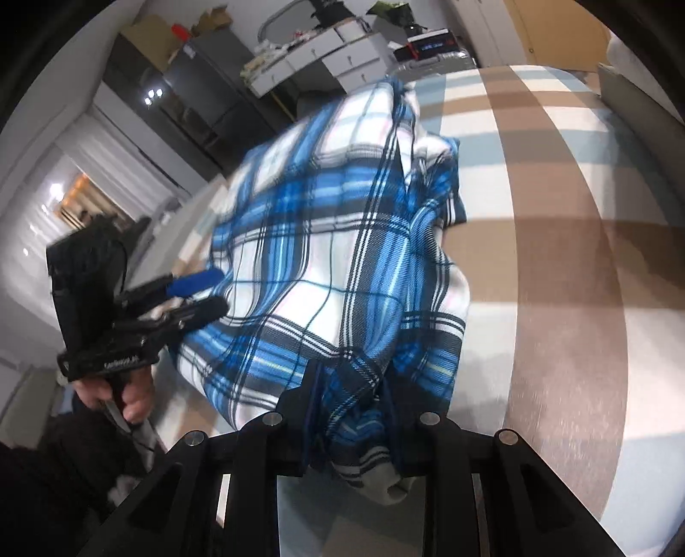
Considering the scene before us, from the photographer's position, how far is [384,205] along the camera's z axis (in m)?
0.125

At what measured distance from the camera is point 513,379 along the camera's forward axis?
0.114 metres

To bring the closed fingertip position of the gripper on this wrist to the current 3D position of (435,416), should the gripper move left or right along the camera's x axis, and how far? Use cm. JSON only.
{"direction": "right", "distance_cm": 2.8}

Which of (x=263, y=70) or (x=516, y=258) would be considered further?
(x=263, y=70)

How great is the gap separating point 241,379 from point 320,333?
0.188 feet

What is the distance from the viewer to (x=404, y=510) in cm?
10.0

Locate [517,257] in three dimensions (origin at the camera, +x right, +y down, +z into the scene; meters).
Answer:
(0.106, -0.022, 0.145)

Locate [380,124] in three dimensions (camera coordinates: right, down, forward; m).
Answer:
(0.017, -0.096, 0.131)

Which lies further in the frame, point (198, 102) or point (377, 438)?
point (198, 102)

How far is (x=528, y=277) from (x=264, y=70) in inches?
76.50

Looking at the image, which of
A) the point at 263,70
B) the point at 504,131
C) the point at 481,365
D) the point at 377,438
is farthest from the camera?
the point at 263,70

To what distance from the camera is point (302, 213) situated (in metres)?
0.152

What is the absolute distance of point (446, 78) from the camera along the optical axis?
34.8cm

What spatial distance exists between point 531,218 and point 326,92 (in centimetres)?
185.3

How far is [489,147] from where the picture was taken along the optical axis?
0.205m

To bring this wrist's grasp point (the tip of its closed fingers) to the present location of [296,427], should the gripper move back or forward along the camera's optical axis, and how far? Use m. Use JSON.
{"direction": "back", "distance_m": 0.051}

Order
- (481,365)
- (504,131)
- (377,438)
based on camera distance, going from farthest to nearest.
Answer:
(504,131) → (481,365) → (377,438)

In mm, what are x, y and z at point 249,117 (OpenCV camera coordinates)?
(-752, -1302, 1576)

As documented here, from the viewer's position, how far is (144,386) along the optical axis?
0.180 metres

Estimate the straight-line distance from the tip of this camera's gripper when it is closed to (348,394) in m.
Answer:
0.026

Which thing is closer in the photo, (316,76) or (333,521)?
(333,521)

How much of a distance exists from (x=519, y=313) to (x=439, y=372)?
0.058m

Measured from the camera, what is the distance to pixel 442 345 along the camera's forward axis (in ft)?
0.424

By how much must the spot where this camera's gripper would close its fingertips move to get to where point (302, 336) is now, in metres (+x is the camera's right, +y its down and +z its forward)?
(-0.026, -0.014, 0.006)

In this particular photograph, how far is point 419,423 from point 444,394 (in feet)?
0.168

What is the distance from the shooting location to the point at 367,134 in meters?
0.131

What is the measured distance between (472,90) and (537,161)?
0.727ft
